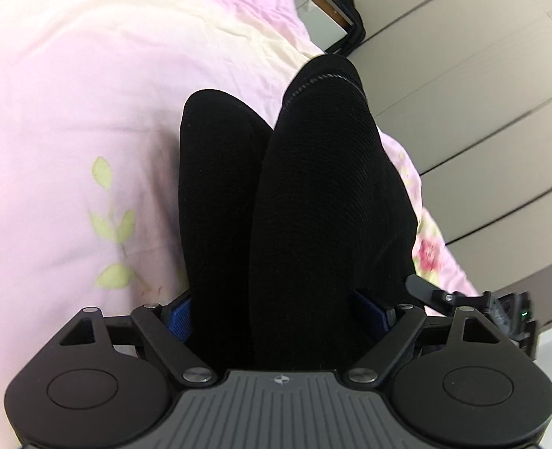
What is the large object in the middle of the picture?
A bunched or folded black cloth
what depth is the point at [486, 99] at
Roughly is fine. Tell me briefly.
Close to 124 centimetres.
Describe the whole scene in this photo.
A black gripper reaches in from the bottom edge towards a bunched or folded piece of dark fabric. The fabric rests on a pale pink cloth with a leafy floral print. Beyond the cloth, at the upper right, is a light grey surface divided by dark lines.
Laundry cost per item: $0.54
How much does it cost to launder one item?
$0.54
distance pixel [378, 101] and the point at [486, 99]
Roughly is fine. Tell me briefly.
Somewhere around 77 centimetres.
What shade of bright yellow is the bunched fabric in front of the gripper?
It isn't yellow; it's black.
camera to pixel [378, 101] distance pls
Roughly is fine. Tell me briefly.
174 centimetres from the camera.
